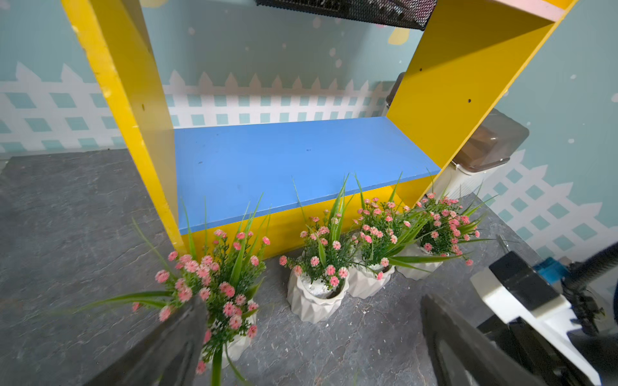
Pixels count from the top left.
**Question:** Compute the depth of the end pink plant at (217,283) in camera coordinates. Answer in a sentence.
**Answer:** In camera coordinates, the end pink plant at (217,283) has a depth of 22.5 cm.

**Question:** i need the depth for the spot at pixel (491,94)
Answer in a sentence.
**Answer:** The camera depth at the spot at pixel (491,94) is 36.1 cm.

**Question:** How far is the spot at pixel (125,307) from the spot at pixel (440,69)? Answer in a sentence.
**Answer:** Taking depth into account, the spot at pixel (125,307) and the spot at pixel (440,69) are 66.2 cm apart.

